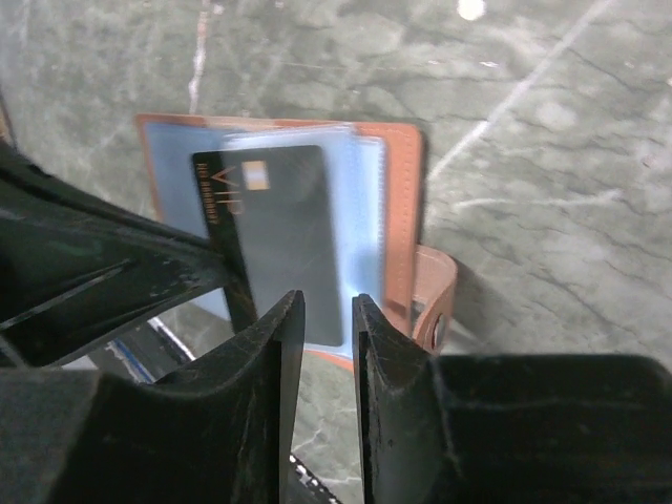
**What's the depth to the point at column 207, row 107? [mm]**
Around 195 millimeters.

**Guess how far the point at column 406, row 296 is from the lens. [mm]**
Looks like 149 millimeters.

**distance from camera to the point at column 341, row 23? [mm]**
Depth: 143 millimeters.

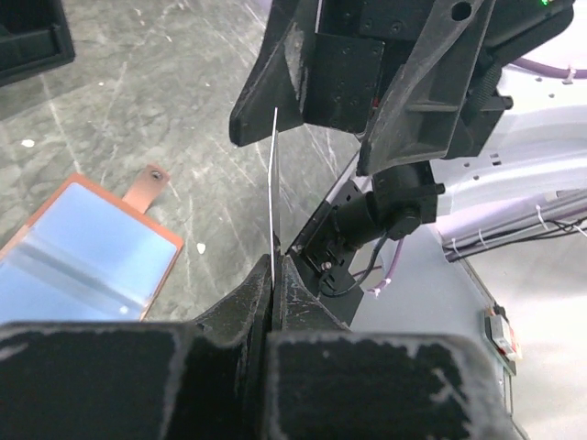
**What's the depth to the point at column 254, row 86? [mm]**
Around 153 millimeters.

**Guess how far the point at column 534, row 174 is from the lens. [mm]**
Looks like 366 millimeters.

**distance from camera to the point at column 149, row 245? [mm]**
Depth: 299 millimeters.

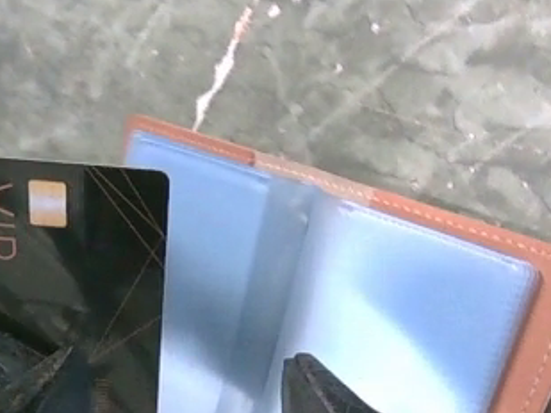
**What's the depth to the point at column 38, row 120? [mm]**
Around 293 millimeters.

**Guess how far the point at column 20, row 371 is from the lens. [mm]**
Looks like 164 millimeters.

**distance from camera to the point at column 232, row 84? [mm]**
Depth: 229 millimeters.

